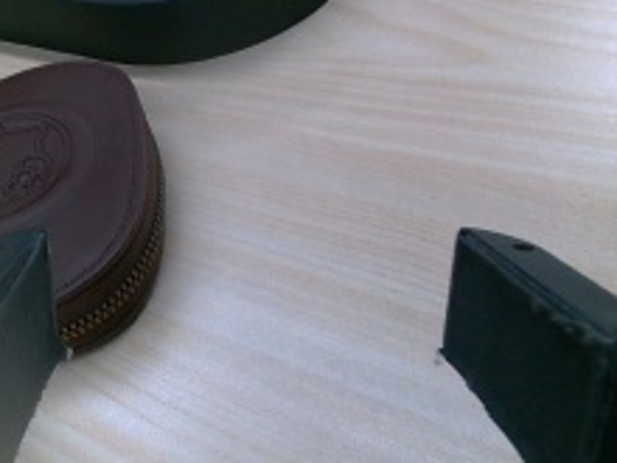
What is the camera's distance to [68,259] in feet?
0.51

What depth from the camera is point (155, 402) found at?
0.529ft

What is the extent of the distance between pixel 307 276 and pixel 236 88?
87mm

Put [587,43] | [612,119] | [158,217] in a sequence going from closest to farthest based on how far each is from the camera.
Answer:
[158,217] < [612,119] < [587,43]

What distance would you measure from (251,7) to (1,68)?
0.384 feet

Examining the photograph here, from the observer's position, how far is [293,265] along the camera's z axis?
183mm

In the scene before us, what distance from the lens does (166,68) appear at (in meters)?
0.24

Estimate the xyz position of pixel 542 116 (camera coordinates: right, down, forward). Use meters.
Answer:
(0.073, -0.037, 0.209)

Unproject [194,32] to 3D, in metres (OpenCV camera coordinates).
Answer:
(-0.044, -0.076, 0.229)

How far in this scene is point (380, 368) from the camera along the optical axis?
0.16 m

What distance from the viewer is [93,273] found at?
154mm

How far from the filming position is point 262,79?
23.1 centimetres

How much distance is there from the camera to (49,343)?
99 mm

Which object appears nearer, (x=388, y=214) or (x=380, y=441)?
(x=380, y=441)

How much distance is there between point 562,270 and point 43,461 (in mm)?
134

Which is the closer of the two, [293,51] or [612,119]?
[612,119]

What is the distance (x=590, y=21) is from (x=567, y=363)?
0.633 feet

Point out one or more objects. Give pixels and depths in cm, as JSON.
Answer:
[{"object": "brown leather zip pouch", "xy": [18, 192], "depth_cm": 17.2}]
